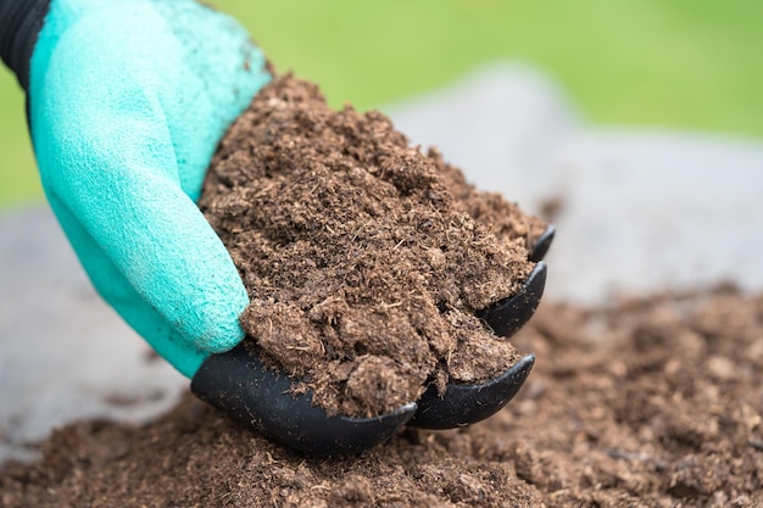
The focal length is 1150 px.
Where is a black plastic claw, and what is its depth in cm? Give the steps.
Pixel: (284, 408)
Edges: (196, 374), (384, 440)
Apparent size = sqrt((384 - 196)**2 + (440 - 374)**2) = 199 px
Physical size ~ 6.8 cm
Depth = focal length * physical size / apparent size = 1150 * 6.8 / 199 = 39.3 cm
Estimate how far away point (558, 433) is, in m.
0.498
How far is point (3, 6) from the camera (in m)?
0.450
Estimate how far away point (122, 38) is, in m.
0.437
